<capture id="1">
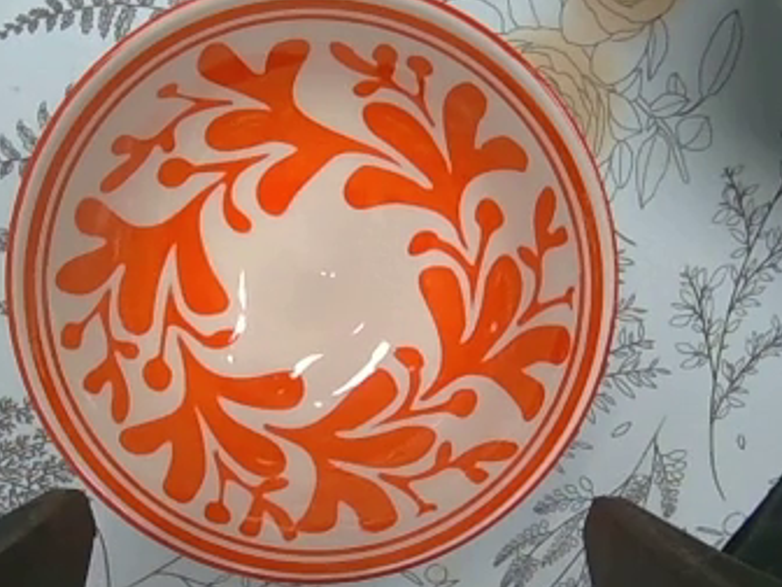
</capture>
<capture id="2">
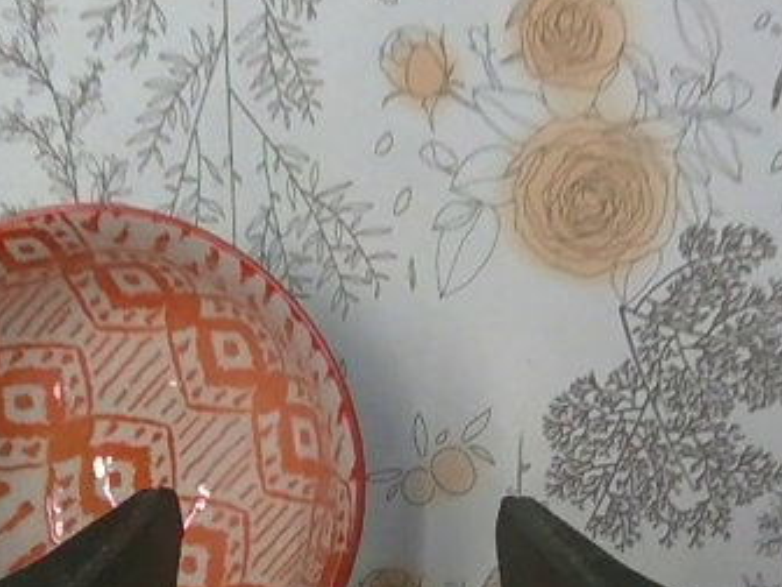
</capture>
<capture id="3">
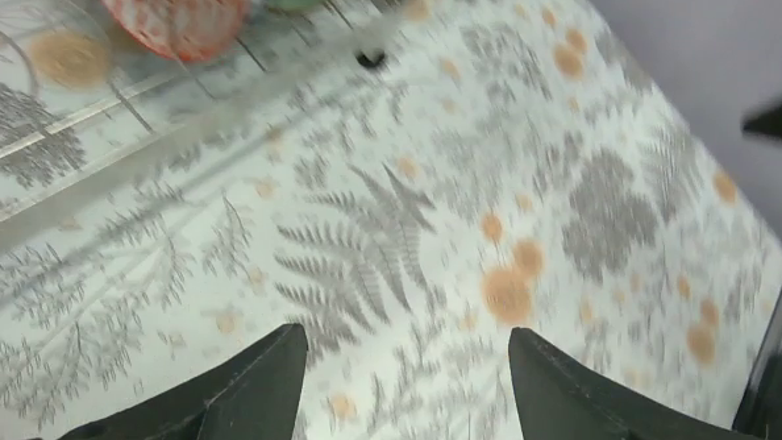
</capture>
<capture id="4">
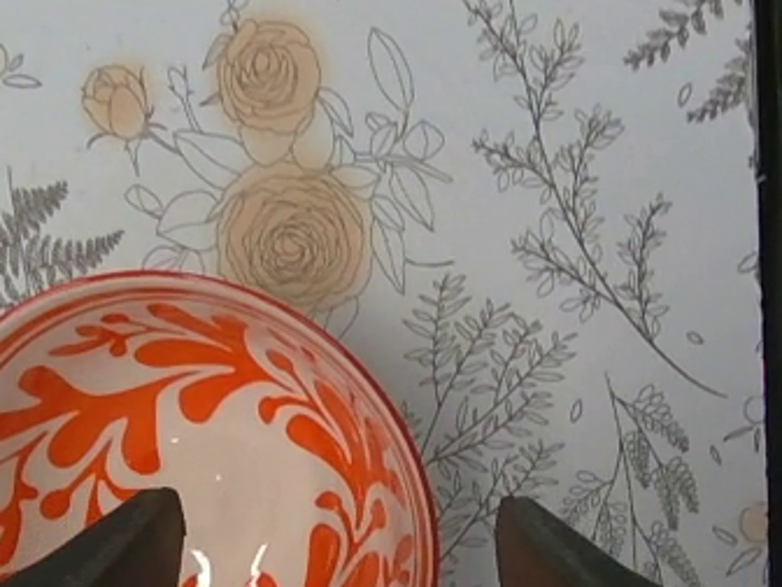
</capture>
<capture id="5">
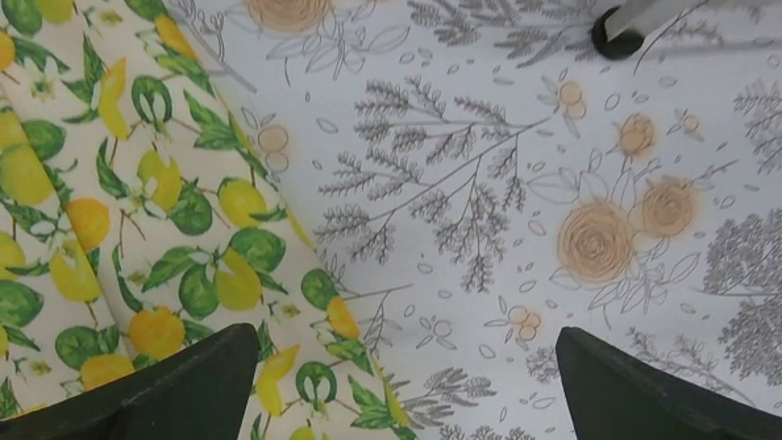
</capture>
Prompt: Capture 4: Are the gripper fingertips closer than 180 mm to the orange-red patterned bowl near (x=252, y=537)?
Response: Yes.

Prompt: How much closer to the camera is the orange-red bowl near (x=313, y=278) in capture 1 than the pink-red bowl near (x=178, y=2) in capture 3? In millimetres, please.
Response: 58 mm.

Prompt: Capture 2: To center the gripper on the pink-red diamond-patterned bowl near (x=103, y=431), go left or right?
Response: Left.

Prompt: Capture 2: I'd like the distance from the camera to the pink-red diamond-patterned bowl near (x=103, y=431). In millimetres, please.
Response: 240 mm.

